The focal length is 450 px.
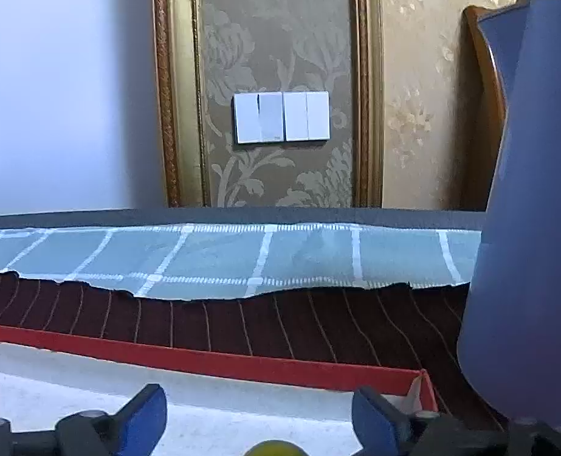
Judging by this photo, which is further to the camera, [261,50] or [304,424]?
[261,50]

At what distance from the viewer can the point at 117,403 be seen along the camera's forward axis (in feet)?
0.743

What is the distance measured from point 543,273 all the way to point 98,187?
0.836m

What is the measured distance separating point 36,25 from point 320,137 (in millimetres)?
604

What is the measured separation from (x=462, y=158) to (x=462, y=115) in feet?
0.318

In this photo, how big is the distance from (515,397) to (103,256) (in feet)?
1.298

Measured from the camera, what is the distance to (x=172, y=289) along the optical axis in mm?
371

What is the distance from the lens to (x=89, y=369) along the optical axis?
0.232 meters

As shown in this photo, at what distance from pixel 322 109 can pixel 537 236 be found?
0.654m

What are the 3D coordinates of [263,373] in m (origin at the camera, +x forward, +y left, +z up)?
(0.218, 0.008, -0.072)

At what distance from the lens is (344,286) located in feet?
1.117

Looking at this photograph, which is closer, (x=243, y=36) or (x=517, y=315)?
(x=517, y=315)

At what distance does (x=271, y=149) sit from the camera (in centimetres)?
82.2

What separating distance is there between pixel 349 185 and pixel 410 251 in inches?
18.19

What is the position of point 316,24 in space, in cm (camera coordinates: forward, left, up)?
(77.0, -6.7, 37.4)

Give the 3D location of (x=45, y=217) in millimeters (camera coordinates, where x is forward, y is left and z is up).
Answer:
(588, 334, 23)

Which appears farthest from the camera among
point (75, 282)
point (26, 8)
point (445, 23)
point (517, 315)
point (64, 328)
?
point (445, 23)

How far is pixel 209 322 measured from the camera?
31.2 centimetres

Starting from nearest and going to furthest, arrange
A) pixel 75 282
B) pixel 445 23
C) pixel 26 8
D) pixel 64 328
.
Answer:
pixel 64 328, pixel 75 282, pixel 26 8, pixel 445 23

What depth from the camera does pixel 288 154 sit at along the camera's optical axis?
2.722 feet

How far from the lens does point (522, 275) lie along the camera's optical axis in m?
0.209

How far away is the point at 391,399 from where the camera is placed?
0.686 ft

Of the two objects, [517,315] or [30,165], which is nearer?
[517,315]
